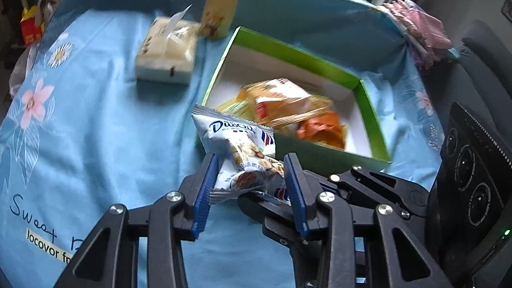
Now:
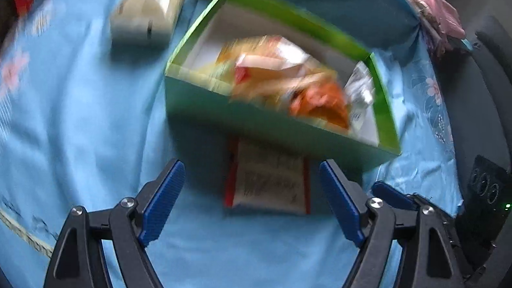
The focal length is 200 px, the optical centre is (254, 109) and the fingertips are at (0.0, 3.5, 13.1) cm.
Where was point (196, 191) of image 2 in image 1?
[224, 205]
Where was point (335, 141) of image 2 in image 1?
[334, 157]
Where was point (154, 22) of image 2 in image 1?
[177, 63]
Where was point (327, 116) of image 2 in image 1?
[326, 139]
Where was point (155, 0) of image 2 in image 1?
[176, 43]
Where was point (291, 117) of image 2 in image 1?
[297, 140]
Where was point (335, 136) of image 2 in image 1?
[334, 152]
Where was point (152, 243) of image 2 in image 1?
[195, 241]
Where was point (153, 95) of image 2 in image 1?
[181, 130]
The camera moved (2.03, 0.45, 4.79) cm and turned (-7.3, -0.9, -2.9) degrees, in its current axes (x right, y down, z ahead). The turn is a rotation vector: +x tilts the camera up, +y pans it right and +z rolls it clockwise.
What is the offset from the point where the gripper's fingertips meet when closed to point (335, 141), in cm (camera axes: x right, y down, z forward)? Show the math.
In image 1: (334, 157)
Lens distortion: small
Corrected for the turn = (334, 157) rotated by (7.3, 0.9, 2.9) degrees = (334, 135)
Parallax in y = 135 - 141 = -6 px, too small to triangulate
Depth by eye ≈ 18.1 cm
Right of the camera ≈ 7.9 cm
Down from the camera ≈ 3.2 cm
From the fingertips = (right, down, depth) - fingertips = (7.9, 3.2, 18.1) - (0.0, 3.5, 13.1) = (7.9, -0.3, 5.0) cm
Between the fingers? no
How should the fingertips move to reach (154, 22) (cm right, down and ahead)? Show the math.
In image 1: (177, 63)
Lens distortion: too large to triangulate
Depth by eye ≈ 20.1 cm
Right of the camera ≈ -11.9 cm
Down from the camera ≈ -10.4 cm
From the fingertips = (right, down, depth) - fingertips = (-11.9, -10.4, 20.1) - (0.0, 3.5, 13.1) = (-11.9, -13.9, 7.0) cm
Between the fingers? no
